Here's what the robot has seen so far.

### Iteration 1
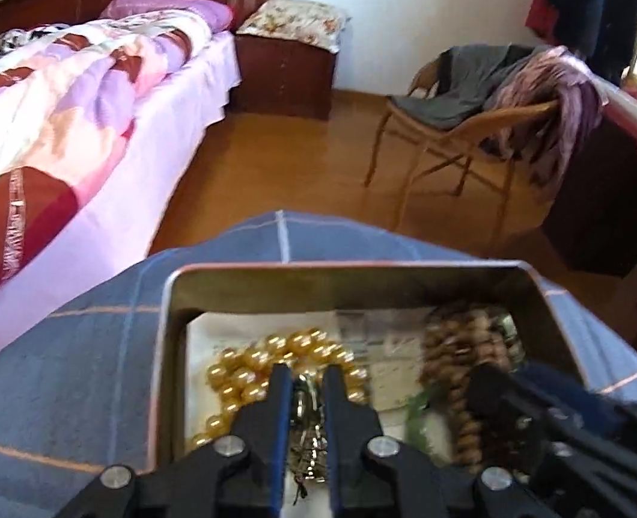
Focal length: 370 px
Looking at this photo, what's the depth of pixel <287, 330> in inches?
7.6in
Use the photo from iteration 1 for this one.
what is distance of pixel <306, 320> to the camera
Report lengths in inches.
7.8in
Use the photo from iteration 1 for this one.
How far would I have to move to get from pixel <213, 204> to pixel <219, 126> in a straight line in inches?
25.6in

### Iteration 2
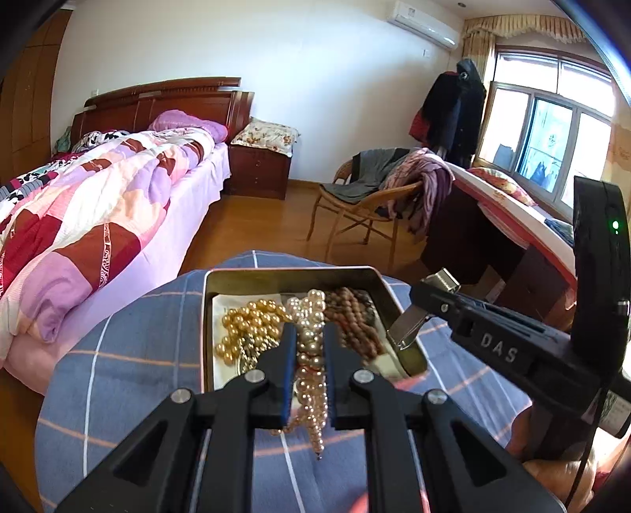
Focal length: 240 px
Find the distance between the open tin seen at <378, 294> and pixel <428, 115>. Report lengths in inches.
84.8in
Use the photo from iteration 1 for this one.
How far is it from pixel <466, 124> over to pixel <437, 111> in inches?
9.6in
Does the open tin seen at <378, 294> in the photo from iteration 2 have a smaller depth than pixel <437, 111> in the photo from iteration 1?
yes
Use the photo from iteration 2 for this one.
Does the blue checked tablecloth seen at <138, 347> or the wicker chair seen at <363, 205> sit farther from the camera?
the wicker chair
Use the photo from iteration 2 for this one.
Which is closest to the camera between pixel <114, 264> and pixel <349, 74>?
pixel <114, 264>
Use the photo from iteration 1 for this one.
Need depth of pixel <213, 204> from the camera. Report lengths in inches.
50.2in
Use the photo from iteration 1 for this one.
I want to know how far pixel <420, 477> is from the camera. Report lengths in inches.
2.4in
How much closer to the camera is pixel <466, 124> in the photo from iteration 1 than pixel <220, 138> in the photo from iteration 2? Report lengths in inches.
26.5in
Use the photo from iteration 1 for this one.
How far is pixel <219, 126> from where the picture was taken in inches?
67.5in
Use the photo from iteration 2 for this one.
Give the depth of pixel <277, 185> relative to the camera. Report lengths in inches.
76.6in
